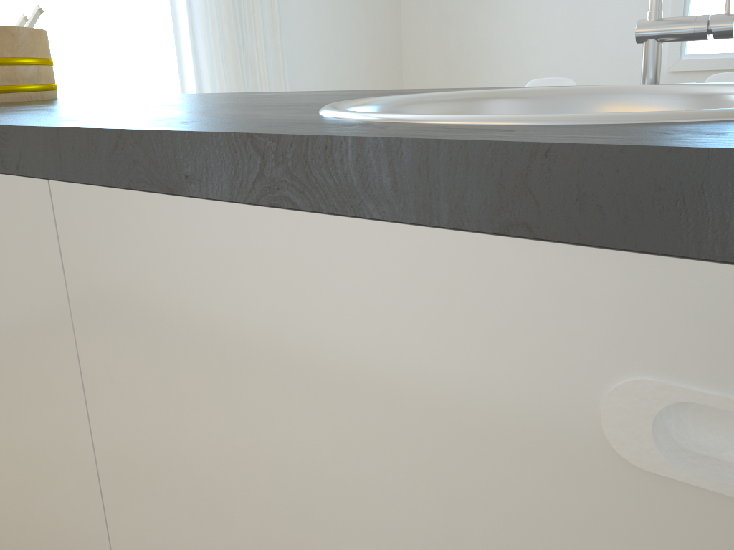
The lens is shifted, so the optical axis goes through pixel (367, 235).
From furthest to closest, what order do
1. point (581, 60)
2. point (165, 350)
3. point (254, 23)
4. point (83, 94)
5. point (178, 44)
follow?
point (581, 60) > point (254, 23) > point (178, 44) > point (83, 94) > point (165, 350)

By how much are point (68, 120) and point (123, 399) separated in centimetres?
23

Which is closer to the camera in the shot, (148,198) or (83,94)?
(148,198)

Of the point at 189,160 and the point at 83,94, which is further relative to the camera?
the point at 83,94

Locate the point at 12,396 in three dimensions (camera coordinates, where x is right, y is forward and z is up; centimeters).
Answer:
(-35, 62, -16)

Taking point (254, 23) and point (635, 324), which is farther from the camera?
point (254, 23)

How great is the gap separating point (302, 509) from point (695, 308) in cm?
27

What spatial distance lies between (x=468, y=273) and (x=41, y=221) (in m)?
0.38

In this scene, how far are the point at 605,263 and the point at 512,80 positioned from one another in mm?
4355

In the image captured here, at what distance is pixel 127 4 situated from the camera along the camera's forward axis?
120 inches

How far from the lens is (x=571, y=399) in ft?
0.89

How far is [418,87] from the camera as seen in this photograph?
4812 mm

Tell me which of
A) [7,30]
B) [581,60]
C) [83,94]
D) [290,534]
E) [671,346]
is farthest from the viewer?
[581,60]

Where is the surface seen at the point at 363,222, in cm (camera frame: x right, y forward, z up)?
(0, 32, 1)

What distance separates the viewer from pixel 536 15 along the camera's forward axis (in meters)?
4.18

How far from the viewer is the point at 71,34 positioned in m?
2.84

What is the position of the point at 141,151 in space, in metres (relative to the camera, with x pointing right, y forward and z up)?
(-0.15, 0.41, 0.05)

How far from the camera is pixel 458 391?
0.31m

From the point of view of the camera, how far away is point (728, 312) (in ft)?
0.75

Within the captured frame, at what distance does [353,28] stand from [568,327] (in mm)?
4303

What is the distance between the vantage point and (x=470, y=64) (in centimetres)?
452

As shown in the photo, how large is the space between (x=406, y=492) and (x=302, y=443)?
0.07m

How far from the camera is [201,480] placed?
0.46 metres
